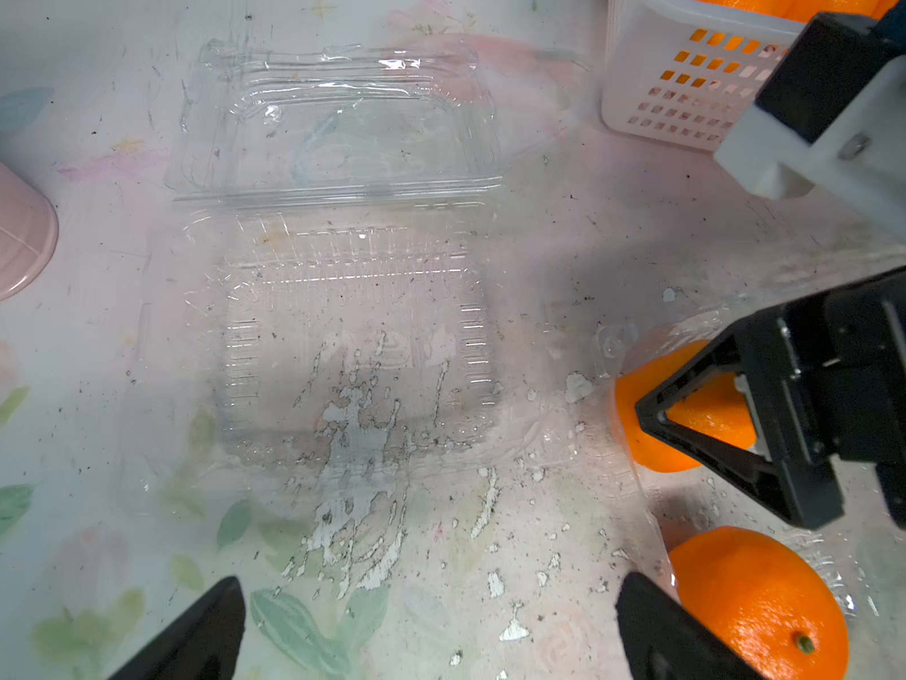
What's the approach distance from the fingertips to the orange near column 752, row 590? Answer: 5.1 cm.
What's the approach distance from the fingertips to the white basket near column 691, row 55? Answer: 23.4 cm.
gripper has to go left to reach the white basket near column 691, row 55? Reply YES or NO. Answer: NO.
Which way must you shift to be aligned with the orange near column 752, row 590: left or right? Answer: Right.
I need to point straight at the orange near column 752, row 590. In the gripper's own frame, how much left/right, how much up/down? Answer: 15.0 cm right; 8.1 cm down.
